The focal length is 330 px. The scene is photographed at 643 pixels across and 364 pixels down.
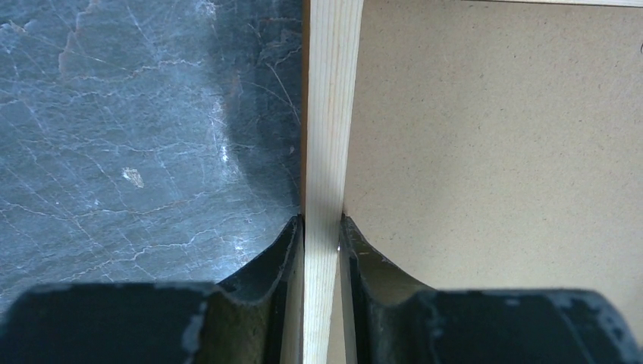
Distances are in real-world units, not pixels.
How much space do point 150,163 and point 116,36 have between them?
47mm

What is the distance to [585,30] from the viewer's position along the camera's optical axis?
4.81 inches

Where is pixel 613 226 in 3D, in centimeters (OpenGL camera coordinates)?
(16.5, -2.5, -18.8)

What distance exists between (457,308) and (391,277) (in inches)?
1.99

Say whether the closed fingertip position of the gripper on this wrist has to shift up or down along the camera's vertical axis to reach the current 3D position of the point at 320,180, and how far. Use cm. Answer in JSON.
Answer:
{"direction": "up", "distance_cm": 2.0}

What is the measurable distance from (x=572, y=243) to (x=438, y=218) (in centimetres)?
9.4

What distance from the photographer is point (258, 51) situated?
0.113m

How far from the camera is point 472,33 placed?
11.7 cm

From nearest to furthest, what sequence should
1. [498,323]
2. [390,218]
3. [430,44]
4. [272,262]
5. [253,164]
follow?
[498,323] < [272,262] < [430,44] < [253,164] < [390,218]

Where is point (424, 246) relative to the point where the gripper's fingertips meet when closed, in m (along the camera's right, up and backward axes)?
(0.054, -0.015, -0.025)

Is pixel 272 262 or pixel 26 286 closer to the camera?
pixel 272 262

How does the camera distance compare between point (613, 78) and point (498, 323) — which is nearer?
point (498, 323)

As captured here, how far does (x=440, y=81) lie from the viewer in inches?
4.93

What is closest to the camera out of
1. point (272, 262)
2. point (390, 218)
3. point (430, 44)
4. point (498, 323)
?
point (498, 323)

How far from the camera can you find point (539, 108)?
137 mm

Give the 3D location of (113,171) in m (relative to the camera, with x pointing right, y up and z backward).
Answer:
(-0.085, 0.005, -0.129)

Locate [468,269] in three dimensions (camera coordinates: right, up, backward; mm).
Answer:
(82, -50, -190)

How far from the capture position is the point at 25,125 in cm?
11.4

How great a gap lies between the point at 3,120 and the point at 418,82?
0.483 feet

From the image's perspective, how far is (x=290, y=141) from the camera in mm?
135

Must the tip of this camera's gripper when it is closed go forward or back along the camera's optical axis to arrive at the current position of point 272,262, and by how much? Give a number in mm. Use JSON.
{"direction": "back", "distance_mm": 56}

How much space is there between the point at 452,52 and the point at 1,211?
0.186m

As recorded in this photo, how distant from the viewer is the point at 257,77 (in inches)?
4.64

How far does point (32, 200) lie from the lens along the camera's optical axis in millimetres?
130

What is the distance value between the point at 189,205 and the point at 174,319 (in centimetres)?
12.1

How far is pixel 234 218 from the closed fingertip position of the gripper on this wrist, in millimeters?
41

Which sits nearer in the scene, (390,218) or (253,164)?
(253,164)
